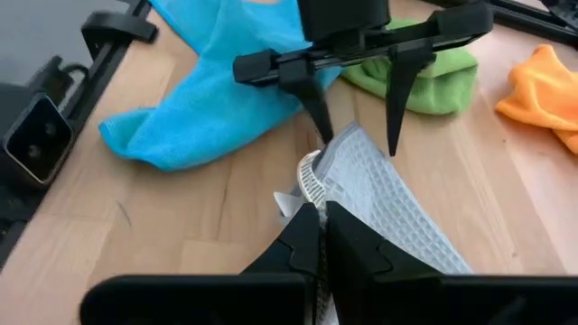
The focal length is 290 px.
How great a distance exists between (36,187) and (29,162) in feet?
0.071

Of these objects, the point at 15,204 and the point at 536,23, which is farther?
the point at 536,23

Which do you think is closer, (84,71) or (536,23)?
(84,71)

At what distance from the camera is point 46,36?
254 mm

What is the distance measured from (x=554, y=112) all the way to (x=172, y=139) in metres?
0.426

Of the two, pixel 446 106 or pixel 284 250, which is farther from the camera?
pixel 446 106

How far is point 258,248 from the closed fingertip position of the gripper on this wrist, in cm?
10.6

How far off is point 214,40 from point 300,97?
98 mm

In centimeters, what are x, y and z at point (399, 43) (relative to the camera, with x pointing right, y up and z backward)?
(7.7, 8.6, -20.6)

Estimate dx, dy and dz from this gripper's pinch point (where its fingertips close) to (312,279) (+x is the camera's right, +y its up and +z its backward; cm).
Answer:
(-0.6, -0.3, 5.3)

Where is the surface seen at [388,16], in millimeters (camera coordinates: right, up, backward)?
(66, 100, -196)

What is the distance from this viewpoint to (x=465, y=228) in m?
0.257

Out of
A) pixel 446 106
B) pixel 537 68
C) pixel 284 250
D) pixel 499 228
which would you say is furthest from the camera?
pixel 537 68

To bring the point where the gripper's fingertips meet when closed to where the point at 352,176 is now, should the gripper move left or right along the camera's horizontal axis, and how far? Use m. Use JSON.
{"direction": "right", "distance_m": 0.037}

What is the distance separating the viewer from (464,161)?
1.002 ft

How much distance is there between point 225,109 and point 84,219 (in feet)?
0.406

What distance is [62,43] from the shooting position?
254mm

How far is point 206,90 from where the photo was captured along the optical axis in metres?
0.239

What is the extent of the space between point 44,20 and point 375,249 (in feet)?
1.139

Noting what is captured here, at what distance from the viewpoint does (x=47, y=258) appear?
167 millimetres

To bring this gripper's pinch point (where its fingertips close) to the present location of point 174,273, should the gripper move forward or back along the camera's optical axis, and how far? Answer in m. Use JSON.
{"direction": "forward", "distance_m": 0.071}

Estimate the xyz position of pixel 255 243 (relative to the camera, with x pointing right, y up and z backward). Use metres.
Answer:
(-0.025, -0.055, -0.203)

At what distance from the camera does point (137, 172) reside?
0.685 feet

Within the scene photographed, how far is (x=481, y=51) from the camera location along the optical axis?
45.4 cm

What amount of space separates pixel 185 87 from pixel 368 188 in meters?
0.167

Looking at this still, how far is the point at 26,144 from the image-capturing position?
0.525ft

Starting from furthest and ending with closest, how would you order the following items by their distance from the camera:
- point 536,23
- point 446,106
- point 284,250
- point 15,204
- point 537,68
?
point 536,23
point 537,68
point 446,106
point 15,204
point 284,250
